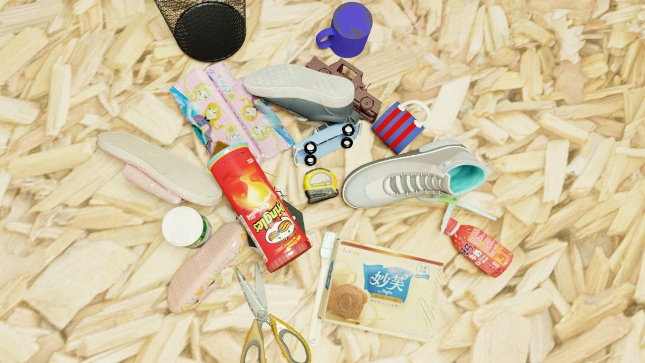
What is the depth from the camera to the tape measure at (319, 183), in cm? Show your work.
Opposite edges: (303, 189), (336, 179)
Real size parallel to the image plane ≈ 6.7 cm
Apparent size = √((336 - 303)² + (189 - 179)²) = 34 px
Focal length ≈ 460 px
Depth = focal length · real size / apparent size = 460 · 6.7 / 34 = 90.6 cm
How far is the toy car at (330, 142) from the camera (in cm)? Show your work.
Opposite edges: (293, 156), (360, 123)
Real size parallel to the image plane ≈ 14.7 cm
Apparent size = √((360 - 293)² + (156 - 123)²) = 75 px
Depth = focal length · real size / apparent size = 460 · 14.7 / 75 = 90.2 cm
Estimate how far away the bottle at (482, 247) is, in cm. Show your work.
Opposite edges: (446, 223), (506, 269)
Real size parallel to the image plane ≈ 14.6 cm
Apparent size = √((506 - 446)² + (269 - 223)²) = 76 px
Depth = focal length · real size / apparent size = 460 · 14.6 / 76 = 88.4 cm
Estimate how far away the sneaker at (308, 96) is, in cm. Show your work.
Opposite edges: (243, 83), (358, 114)
Real size parallel to the image plane ≈ 23.0 cm
Apparent size = √((358 - 243)² + (114 - 83)²) = 119 px
Depth = focal length · real size / apparent size = 460 · 23.0 / 119 = 88.9 cm
